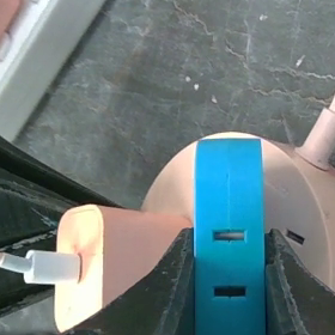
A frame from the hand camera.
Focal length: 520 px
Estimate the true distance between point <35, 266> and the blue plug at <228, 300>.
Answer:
around 7.5 cm
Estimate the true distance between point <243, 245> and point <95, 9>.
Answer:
around 22.1 cm
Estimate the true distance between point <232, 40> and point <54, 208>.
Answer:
around 10.9 cm
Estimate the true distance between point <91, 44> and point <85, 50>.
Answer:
around 0.6 cm
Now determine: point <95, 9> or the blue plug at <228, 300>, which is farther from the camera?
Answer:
point <95, 9>
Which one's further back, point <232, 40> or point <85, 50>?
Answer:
point <85, 50>
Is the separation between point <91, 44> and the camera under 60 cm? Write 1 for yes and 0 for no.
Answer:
1
